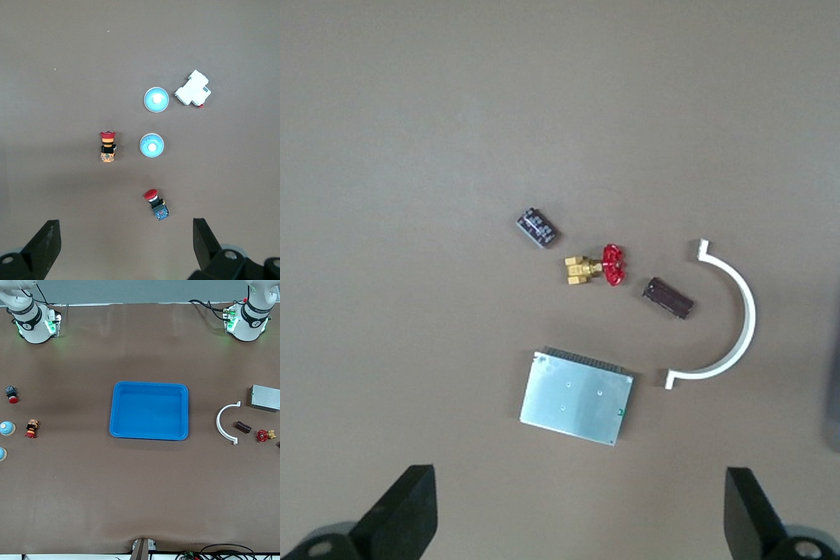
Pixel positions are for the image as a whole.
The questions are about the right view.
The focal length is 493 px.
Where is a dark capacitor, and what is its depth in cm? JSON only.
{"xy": [535, 228], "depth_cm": 61.4}
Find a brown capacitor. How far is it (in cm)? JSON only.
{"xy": [668, 297], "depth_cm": 62.0}
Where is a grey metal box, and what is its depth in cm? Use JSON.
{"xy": [576, 399], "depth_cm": 63.5}
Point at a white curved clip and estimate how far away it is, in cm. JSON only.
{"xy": [752, 313], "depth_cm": 61.8}
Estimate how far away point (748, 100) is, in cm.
59.9
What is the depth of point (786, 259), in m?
0.63
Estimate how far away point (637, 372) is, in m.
0.66
